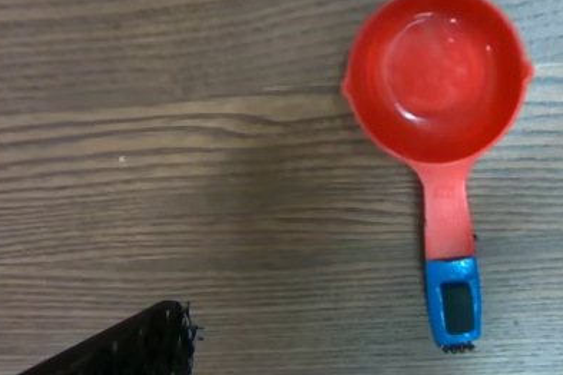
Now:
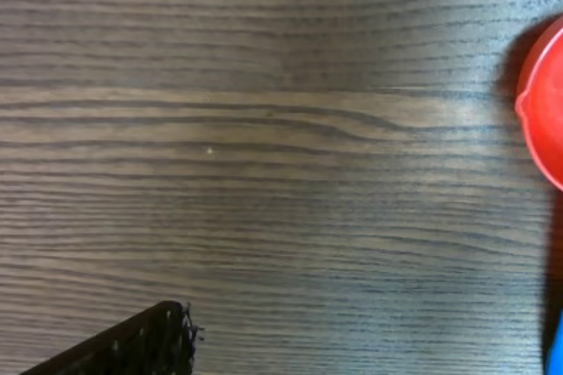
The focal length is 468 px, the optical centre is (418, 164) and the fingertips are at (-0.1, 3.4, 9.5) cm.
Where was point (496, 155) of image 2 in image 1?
[359, 137]
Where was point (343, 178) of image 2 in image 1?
[234, 171]
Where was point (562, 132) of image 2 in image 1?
[400, 110]
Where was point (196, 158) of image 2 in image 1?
[110, 166]
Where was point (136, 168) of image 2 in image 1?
[61, 180]
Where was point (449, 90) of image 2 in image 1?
[311, 87]
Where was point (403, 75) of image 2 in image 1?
[271, 78]
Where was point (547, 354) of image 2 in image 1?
[429, 309]
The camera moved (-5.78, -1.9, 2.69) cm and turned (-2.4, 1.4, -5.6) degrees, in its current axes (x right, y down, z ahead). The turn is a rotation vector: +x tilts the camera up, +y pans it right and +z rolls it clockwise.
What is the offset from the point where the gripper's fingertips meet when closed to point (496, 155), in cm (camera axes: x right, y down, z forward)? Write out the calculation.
Match in image 1: (359, 137)
Lens distortion: small
Corrected for the turn = (359, 137) rotated by (2.4, -1.4, 5.6) degrees = (351, 111)
Shift in x = 351 - 496 = -145 px
Pixels from centre = 351 - 418 = -67 px
Depth = (focal length * move right - pixels from centre * move ahead) / shift = (468 * (-5.78) - (-67) * 2.69) / (-145) = (-2705.04 - (-180.23)) / (-145) = -2524.81 / (-145) = 17.4 cm
Right of the camera = (x - centre x) * depth / focal length = (496 - 418) * 17.4 / 468 = 2.9 cm
Down from the camera = (y - centre y) * depth / focal length = (155 - 164) * 17.4 / 468 = -0.3 cm
From the fingertips = (right, down, depth) - fingertips = (2.9, -0.3, 17.4) - (-0.1, 3.4, 9.5) = (3.0, -3.7, 7.9) cm
Between the fingers? no
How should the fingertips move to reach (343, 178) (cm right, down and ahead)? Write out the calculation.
Match in image 1: (234, 171)
Lens distortion: small
Corrected for the turn = (234, 171) rotated by (2.4, -1.4, 5.6) degrees = (222, 133)
Shift in x = 222 - 343 = -121 px
Pixels from centre = 222 - 418 = -196 px
Depth = (focal length * move right - pixels from centre * move ahead) / shift = (468 * (-5.78) - (-196) * 2.69) / (-121) = (-2705.04 - (-527.24)) / (-121) = -2177.8 / (-121) = 18.0 cm
Right of the camera = (x - centre x) * depth / focal length = (343 - 418) * 18.0 / 468 = -2.9 cm
Down from the camera = (y - centre y) * depth / focal length = (178 - 164) * 18.0 / 468 = 0.5 cm
From the fingertips = (right, down, depth) - fingertips = (-2.9, 0.5, 18.0) - (-0.1, 3.4, 9.5) = (-2.8, -2.9, 8.5) cm
Between the fingers? no
